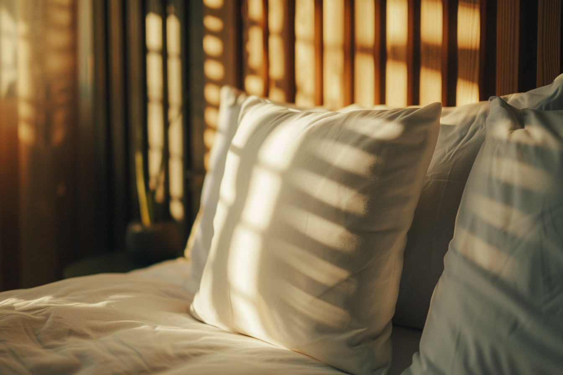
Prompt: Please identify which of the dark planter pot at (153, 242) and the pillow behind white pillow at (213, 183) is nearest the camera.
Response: pillow behind white pillow

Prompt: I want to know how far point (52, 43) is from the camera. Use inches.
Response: 75.2

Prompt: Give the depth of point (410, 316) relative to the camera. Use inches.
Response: 41.5

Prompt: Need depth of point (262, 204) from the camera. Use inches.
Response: 41.1

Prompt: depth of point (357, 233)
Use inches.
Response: 37.9

